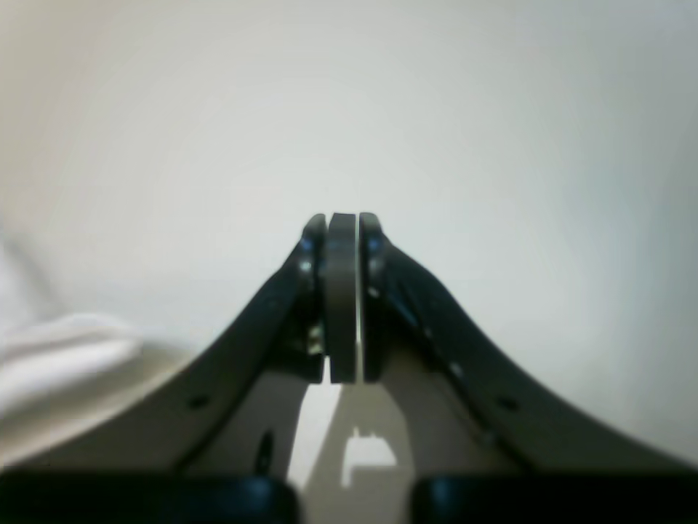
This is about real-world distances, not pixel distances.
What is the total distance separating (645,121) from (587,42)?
3.07 inches

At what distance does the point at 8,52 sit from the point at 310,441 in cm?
37.9

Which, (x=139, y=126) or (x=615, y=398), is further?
(x=139, y=126)

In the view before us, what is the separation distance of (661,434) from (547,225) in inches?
5.46

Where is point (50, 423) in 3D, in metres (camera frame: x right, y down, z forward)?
(-0.160, 0.087, 0.224)

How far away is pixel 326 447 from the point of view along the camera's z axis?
219 mm

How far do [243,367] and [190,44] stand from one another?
345mm

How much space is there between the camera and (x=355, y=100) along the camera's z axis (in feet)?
0.990

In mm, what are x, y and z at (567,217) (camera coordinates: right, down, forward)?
(149, -30, 262)

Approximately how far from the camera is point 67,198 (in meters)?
0.284

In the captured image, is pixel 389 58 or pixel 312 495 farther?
pixel 389 58

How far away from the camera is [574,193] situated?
0.266m

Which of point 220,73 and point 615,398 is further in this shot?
point 220,73

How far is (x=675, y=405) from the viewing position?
21.8 cm

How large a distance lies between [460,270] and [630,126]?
0.558ft

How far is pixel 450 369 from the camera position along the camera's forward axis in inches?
2.51

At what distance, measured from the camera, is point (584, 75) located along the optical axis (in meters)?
0.290

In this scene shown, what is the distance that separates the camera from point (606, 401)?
22.0cm

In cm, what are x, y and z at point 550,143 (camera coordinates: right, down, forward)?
(14.7, -8.6, 27.9)

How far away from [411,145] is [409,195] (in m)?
0.041

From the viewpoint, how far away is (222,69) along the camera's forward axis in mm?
320
